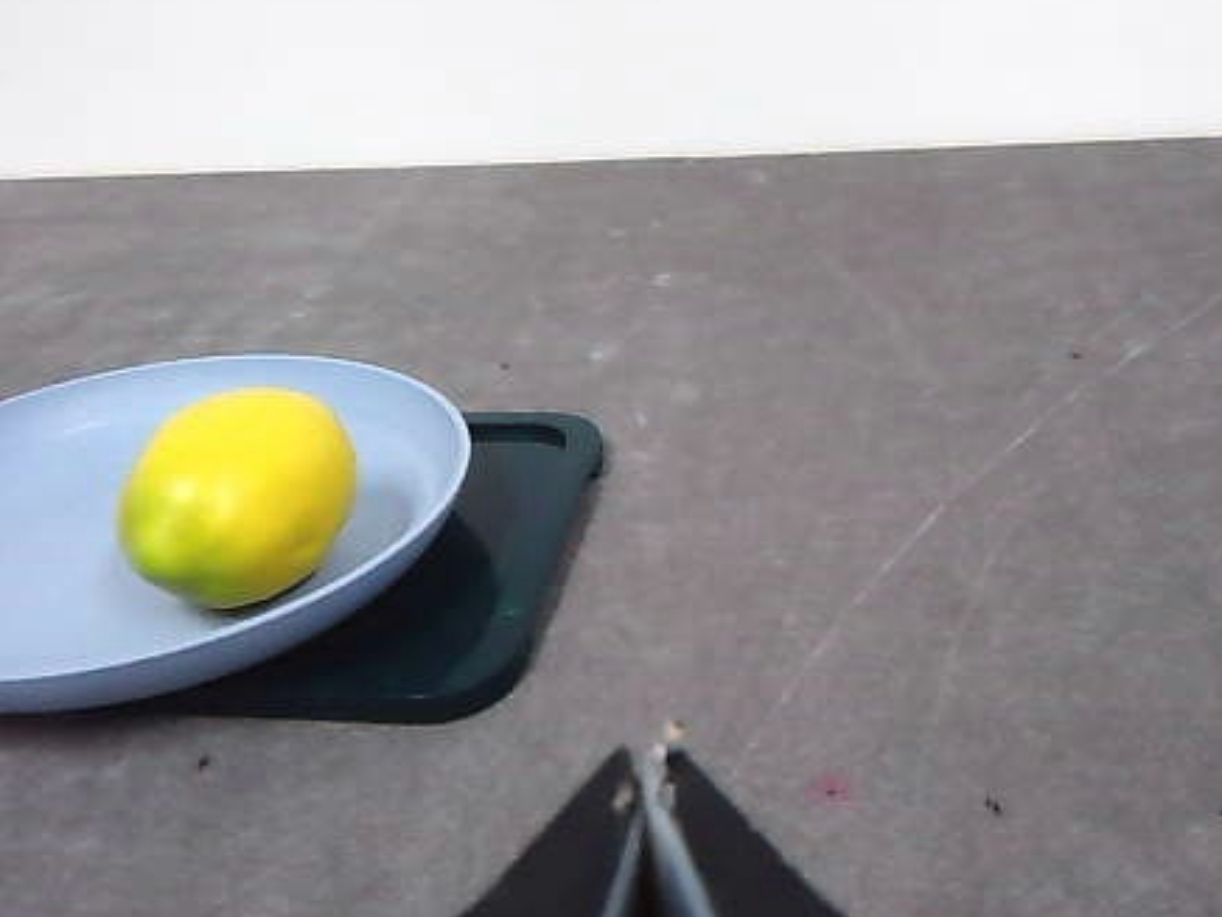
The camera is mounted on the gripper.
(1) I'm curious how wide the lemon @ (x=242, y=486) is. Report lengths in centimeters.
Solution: 5.5
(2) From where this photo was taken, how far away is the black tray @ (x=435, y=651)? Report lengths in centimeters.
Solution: 34.7
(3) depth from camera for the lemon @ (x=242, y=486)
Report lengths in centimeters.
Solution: 34.0
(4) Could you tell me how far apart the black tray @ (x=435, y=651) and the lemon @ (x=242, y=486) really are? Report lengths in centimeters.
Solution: 6.8
